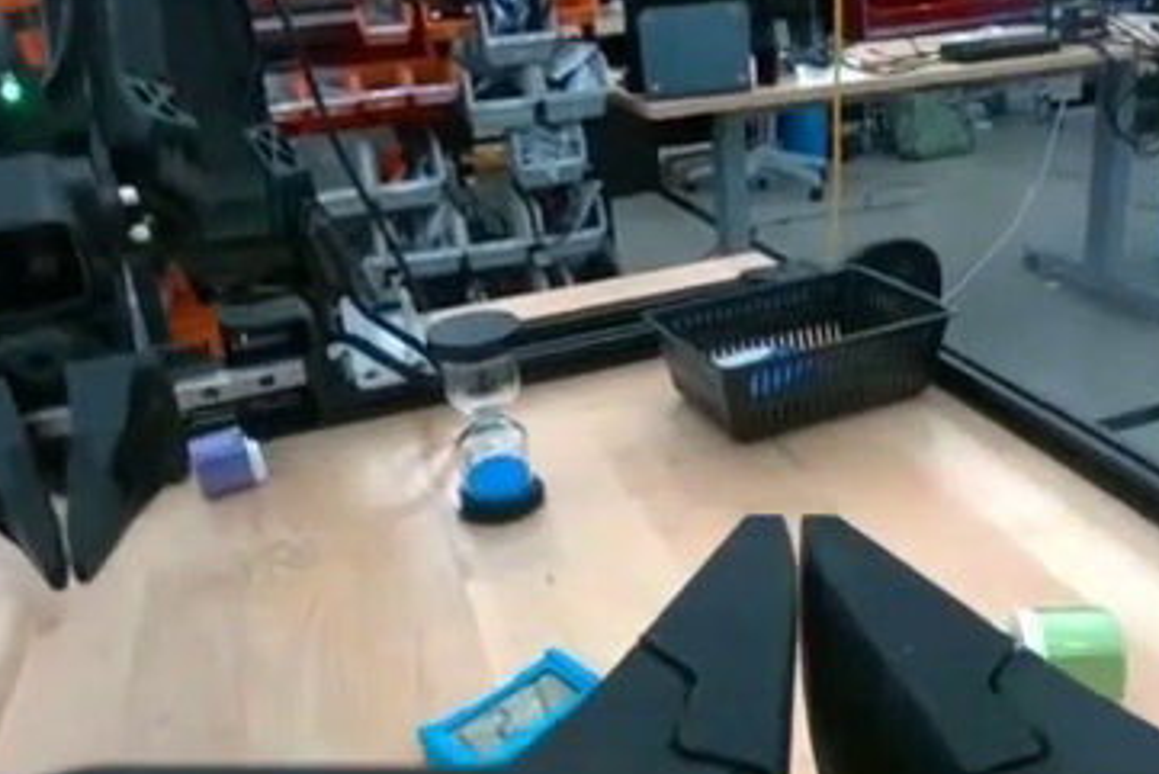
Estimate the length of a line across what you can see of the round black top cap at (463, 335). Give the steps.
Real size ≈ 4.1 cm
Edge pixels: (428, 335), (512, 335)
Size in pixels = 512 − 428 = 84 px
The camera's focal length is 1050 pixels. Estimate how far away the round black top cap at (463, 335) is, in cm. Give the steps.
Depth = focal length × real size / size in pixels = 1050 × 4.1 / 84 = 51.2 cm
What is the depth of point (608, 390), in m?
0.665
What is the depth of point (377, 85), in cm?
215.6
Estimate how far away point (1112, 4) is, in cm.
315.2
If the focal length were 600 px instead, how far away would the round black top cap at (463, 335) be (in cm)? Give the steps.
Depth = focal length × real size / size in pixels = 600 × 4.1 / 84 = 29.3 cm
